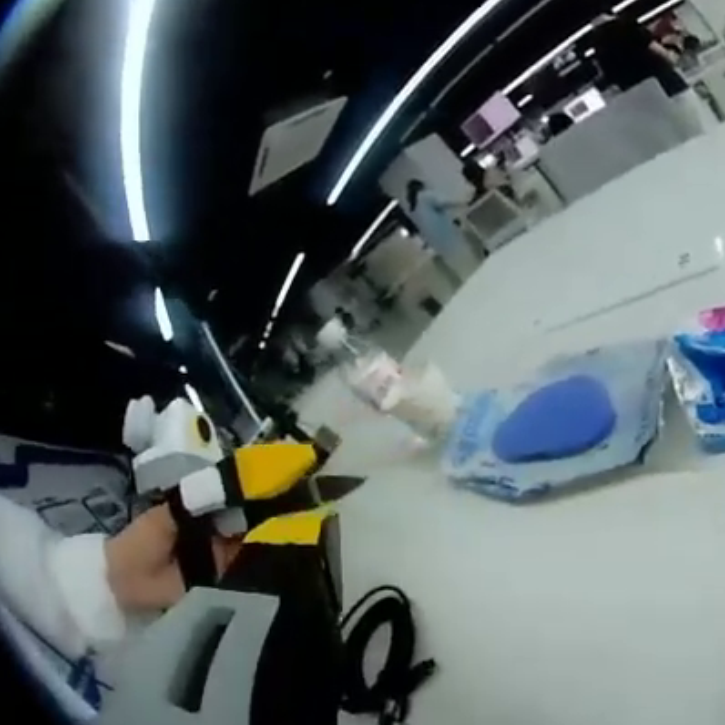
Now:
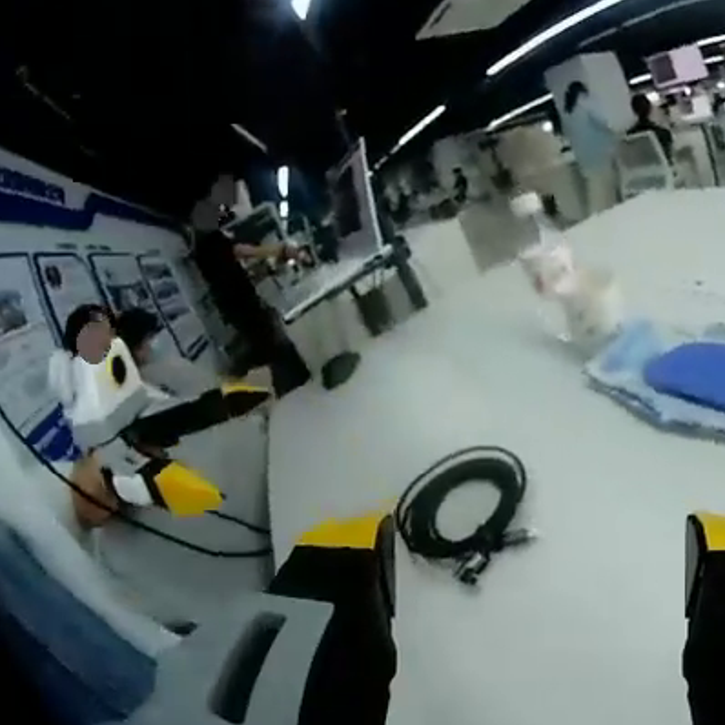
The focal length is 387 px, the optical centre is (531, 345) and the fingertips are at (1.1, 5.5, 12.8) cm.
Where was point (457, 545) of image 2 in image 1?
[373, 695]
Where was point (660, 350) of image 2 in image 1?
[504, 417]
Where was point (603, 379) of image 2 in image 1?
[458, 474]
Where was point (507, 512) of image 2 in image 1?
[406, 650]
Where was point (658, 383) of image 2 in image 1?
[510, 454]
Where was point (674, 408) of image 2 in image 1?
[529, 475]
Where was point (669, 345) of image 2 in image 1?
[512, 406]
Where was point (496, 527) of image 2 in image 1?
[398, 668]
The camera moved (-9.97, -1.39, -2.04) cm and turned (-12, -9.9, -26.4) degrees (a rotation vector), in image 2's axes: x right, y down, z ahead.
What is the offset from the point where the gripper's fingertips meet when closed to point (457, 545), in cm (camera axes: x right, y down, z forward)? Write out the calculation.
Same point in image 1: (373, 695)
Lens distortion: too large to triangulate
Depth by eye ≈ 23.3 cm
Right of the camera ≈ -5.0 cm
Down from the camera ≈ 13.5 cm
From the fingertips = (right, down, depth) − fingertips = (-5.0, 13.5, 23.3) − (1.1, 5.5, 12.8) = (-6.1, 8.0, 10.5) cm
Is that point where the fingertips would close? no
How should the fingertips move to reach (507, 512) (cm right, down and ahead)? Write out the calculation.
Same point in image 1: (406, 650)
Lens distortion: too large to triangulate
Depth by eye ≈ 24.8 cm
Right of the camera ≈ -1.7 cm
Down from the camera ≈ 11.5 cm
From the fingertips = (right, down, depth) − fingertips = (-1.7, 11.5, 24.8) − (1.1, 5.5, 12.8) = (-2.8, 6.0, 12.0) cm
Is that point where the fingertips would close? no
